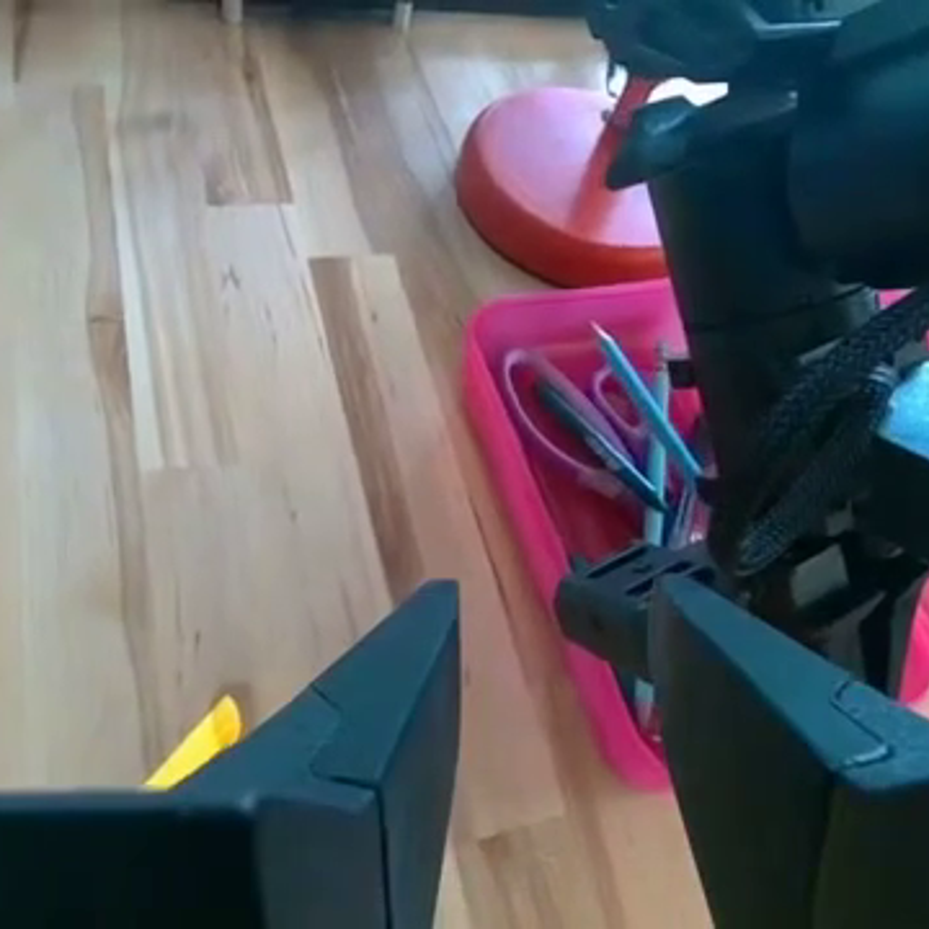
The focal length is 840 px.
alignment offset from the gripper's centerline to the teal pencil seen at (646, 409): 0.06 m to the right, 0.05 m down
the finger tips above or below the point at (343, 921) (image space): above
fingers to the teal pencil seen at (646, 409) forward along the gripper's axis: 0.26 m
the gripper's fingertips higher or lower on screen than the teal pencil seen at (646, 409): lower
